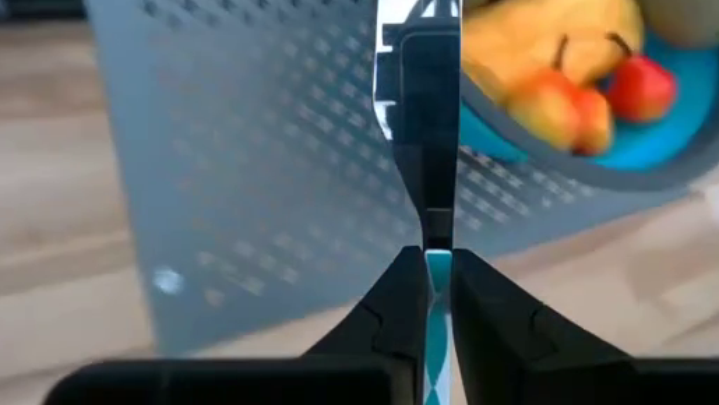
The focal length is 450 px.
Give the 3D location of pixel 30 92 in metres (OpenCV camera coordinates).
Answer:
(-0.220, -0.074, 0.319)

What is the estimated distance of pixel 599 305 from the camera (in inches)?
16.50

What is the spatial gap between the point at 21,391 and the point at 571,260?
0.431 metres

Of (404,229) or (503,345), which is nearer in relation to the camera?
(503,345)

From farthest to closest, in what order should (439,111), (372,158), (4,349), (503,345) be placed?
(4,349) > (372,158) > (439,111) > (503,345)

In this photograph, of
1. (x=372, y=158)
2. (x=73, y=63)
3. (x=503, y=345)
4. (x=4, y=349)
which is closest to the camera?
(x=503, y=345)

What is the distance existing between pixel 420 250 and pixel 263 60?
0.447ft

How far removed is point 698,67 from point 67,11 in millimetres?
393

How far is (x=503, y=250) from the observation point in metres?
0.224

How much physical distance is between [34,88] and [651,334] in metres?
0.564

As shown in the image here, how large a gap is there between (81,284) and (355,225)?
8.40 inches

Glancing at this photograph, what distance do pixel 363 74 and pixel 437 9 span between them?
0.121 m

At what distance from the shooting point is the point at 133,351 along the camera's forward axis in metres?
0.314

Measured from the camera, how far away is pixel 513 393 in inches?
2.44

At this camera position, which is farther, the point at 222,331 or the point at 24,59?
the point at 24,59

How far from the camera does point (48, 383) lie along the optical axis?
0.300 metres

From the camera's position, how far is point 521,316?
0.069m

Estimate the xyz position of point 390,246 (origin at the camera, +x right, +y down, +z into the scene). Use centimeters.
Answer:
(1.5, 2.0, 20.9)

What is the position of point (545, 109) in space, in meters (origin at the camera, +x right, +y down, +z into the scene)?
(0.072, -0.036, 0.169)

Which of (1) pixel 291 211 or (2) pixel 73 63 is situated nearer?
(1) pixel 291 211

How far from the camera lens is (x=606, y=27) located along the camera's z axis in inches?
7.32

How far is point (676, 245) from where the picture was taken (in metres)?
0.455

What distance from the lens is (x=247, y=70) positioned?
0.200 meters
